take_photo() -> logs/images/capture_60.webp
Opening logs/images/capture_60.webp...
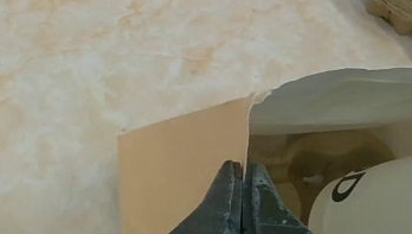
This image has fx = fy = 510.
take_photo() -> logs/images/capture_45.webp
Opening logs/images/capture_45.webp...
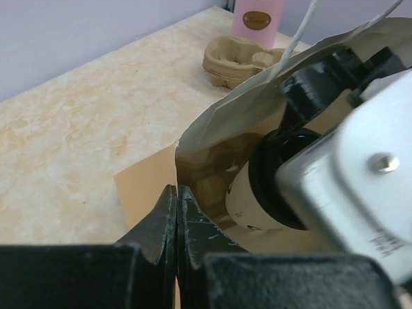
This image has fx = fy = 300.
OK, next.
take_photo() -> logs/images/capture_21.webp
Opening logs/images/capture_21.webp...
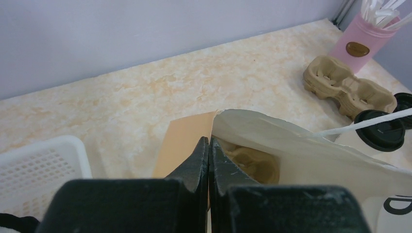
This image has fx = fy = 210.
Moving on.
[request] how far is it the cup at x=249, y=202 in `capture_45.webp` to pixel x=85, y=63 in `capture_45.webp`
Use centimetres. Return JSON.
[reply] {"estimate_cm": 55.0}
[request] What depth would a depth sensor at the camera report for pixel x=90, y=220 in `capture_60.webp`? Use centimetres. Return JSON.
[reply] {"estimate_cm": 42.3}
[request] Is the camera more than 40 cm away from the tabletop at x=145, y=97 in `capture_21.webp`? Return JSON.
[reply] {"estimate": true}
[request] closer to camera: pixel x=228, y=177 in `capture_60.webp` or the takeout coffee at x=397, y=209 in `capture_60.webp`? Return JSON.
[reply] {"estimate": "pixel x=228, y=177 in `capture_60.webp`"}
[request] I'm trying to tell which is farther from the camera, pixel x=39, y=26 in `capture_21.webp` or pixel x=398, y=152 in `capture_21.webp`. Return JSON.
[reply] {"estimate": "pixel x=398, y=152 in `capture_21.webp`"}
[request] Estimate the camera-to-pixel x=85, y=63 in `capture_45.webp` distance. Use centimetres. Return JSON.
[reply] {"estimate_cm": 64.4}
